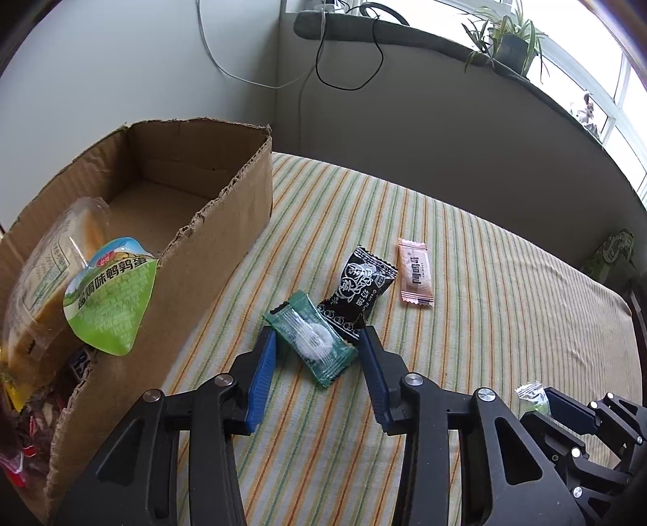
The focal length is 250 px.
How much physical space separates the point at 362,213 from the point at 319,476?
16.8 centimetres

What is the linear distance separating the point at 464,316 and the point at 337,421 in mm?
101

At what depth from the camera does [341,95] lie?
462mm

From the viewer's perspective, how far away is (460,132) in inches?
17.04

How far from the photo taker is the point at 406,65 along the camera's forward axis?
36.7cm

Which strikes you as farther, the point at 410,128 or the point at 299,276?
the point at 410,128

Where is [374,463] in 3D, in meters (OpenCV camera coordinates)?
(0.025, 0.089, 0.087)

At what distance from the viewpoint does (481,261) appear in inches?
6.63

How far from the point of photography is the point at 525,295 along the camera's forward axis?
154 mm

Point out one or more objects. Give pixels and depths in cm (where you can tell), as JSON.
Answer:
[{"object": "potted plant", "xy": [512, 38]}, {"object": "green-lidded pouch", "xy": [108, 294], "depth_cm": 5.1}, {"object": "pink snack bar", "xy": [414, 272], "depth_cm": 15.0}, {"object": "black snack packet", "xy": [358, 289], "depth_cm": 13.0}, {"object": "green candy wrapper", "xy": [311, 337], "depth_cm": 11.2}, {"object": "open cardboard box", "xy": [226, 226], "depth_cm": 10.2}]

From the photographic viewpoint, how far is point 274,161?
214 millimetres

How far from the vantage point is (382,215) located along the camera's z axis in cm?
18.3

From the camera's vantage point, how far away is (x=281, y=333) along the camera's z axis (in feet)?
0.370

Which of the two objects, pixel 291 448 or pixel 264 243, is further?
pixel 264 243

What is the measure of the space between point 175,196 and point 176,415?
16.8 centimetres

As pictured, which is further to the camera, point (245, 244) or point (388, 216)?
point (388, 216)

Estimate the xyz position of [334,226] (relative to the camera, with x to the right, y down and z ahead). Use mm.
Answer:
(11, -29, 170)

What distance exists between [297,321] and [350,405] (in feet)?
0.156
